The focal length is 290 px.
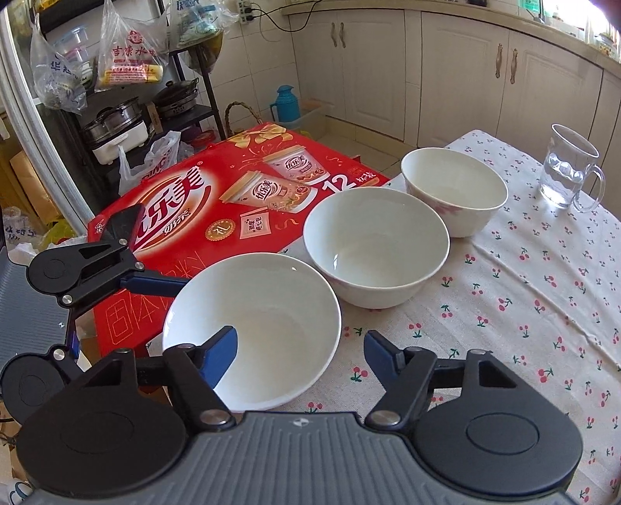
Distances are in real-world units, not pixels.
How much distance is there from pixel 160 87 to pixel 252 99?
56.3 centimetres

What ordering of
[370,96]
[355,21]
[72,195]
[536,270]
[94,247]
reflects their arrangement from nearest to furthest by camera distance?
[94,247] < [536,270] < [72,195] < [355,21] < [370,96]

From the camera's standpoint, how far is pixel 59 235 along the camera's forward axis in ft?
2.237

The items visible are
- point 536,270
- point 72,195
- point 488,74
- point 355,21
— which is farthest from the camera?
point 355,21

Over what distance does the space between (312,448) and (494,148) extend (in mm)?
504

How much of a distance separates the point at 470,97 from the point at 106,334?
1.302 m

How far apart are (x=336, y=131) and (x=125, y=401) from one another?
1777 millimetres

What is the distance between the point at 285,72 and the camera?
1.464 m

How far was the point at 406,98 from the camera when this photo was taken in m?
1.107

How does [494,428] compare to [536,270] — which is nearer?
[494,428]

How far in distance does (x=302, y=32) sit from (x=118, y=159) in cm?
121.5

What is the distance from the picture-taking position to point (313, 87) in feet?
4.977

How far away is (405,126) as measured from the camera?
48.06 inches

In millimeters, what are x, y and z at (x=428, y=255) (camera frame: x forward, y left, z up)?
(207, -98, 8)

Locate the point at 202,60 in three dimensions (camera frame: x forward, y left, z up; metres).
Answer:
(0.890, 0.395, 0.826)

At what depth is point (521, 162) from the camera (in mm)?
338

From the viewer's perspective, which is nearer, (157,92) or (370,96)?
(157,92)

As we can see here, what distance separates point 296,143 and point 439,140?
3.189ft

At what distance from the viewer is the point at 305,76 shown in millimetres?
1494

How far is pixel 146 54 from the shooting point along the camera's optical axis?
70.0 centimetres

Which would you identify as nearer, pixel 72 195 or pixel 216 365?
pixel 216 365

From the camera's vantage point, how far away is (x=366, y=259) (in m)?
0.256

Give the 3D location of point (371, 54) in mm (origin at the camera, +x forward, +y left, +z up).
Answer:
(1068, -333, 1001)
